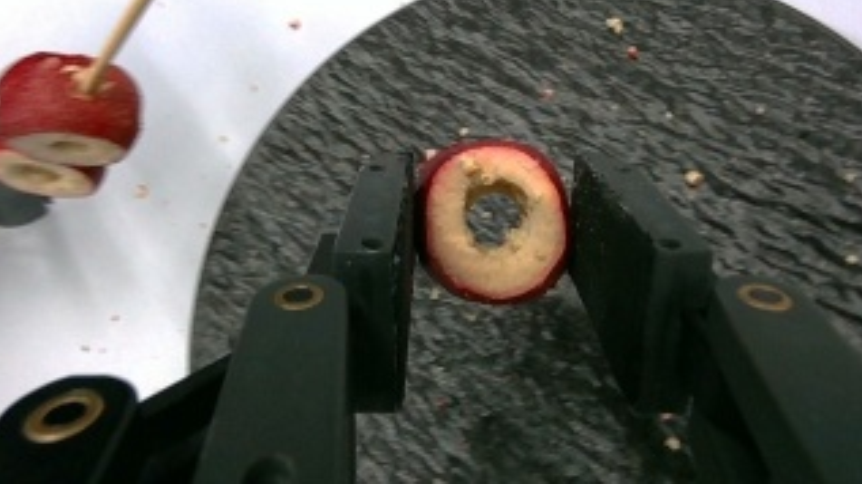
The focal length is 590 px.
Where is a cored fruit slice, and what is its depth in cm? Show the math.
Location: (504, 273)
Edge pixels: (486, 139), (499, 302)
Apparent size = √((499 - 486)² + (302 - 139)²) = 164 px
Real size ≈ 2.4 cm
Distance from the camera = focal length · real size / apparent size = 590 · 2.4 / 164 = 8.6 cm
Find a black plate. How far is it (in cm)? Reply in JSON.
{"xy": [841, 205], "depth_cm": 14.4}
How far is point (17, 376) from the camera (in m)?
0.222
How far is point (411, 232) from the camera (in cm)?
9.2
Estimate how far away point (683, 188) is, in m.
0.162
